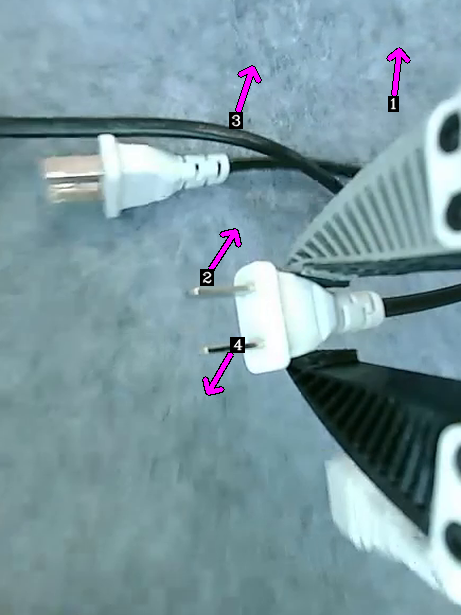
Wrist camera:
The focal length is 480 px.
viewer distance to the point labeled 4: 6.9 in
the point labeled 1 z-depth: 7.0 in
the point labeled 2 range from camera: 6.7 in
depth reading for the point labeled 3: 6.5 in
